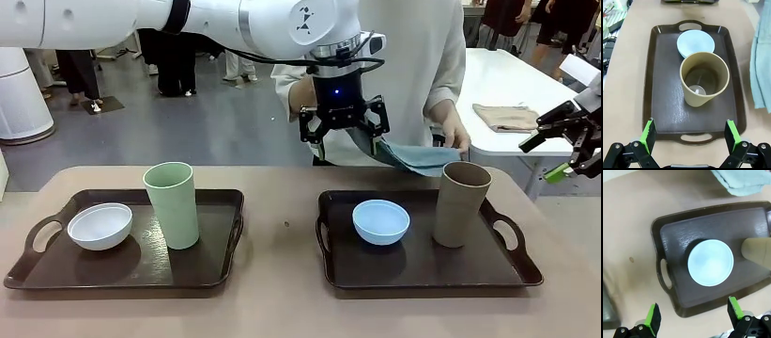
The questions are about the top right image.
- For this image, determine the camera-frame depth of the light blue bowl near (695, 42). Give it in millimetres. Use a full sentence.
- The light blue bowl near (695, 42) has a depth from the camera of 373 millimetres.
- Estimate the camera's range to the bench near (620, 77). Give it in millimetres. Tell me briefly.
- The bench near (620, 77) sits 383 millimetres from the camera.
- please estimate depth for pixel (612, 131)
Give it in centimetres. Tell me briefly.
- Along the camera's viewing axis, pixel (612, 131) is 32.3 centimetres out.
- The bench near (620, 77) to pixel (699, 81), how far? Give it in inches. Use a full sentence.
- A straight line from the bench near (620, 77) to pixel (699, 81) would be 10.1 inches long.
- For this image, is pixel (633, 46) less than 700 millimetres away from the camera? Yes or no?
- Yes
